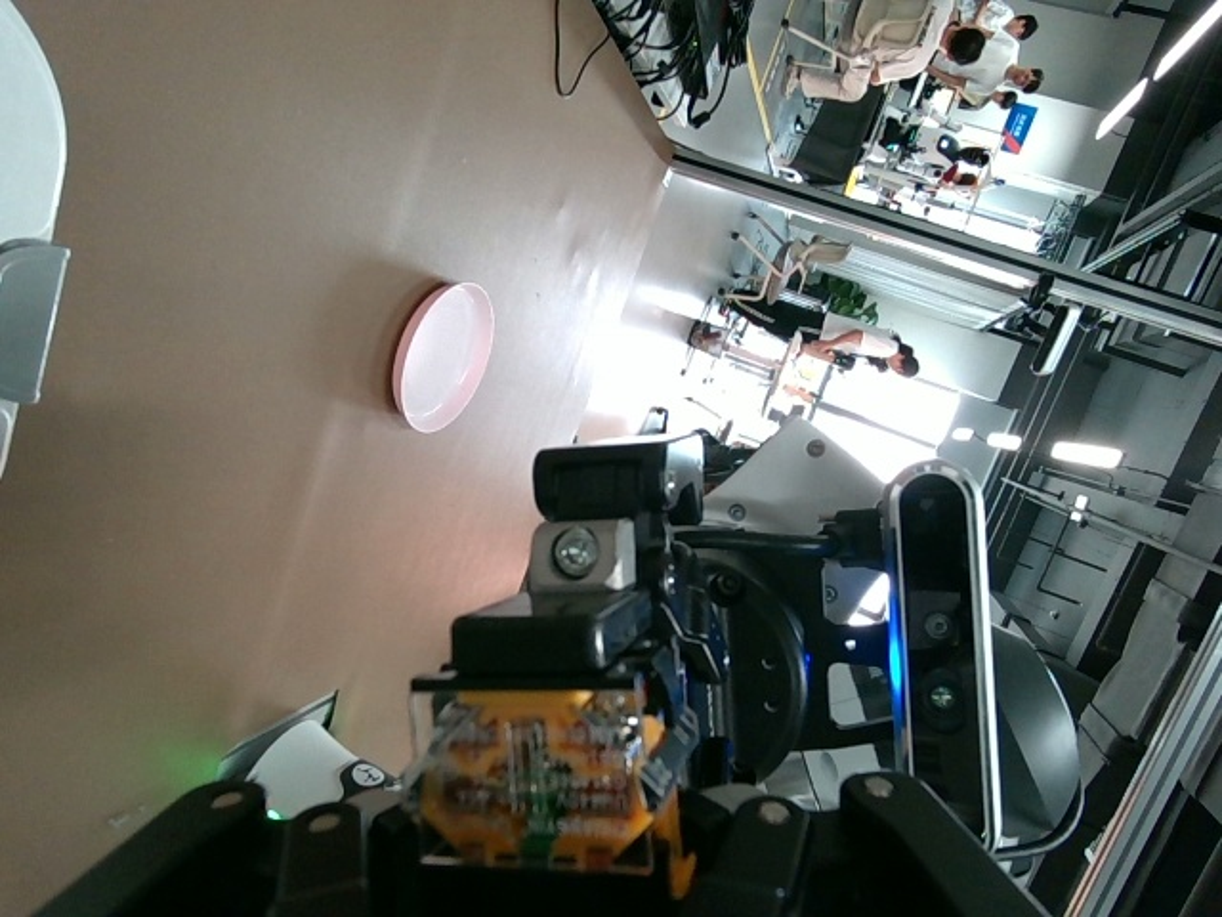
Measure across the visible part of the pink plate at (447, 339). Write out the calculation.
True span: about 18.1 cm
Edge pixels: (414, 426), (471, 282)
Span in the image = sqrt((471 - 414)^2 + (426 - 282)^2) = 155 px
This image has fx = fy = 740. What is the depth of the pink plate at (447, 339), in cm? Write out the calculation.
Depth = focal length * true span / span in the image = 740 * 18.1 / 155 = 86.4 cm
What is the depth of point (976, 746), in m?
0.171
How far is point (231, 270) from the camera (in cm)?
55.0
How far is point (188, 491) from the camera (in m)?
0.593
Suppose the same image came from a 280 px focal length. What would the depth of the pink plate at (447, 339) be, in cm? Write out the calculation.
Depth = focal length * true span / span in the image = 280 * 18.1 / 155 = 32.7 cm
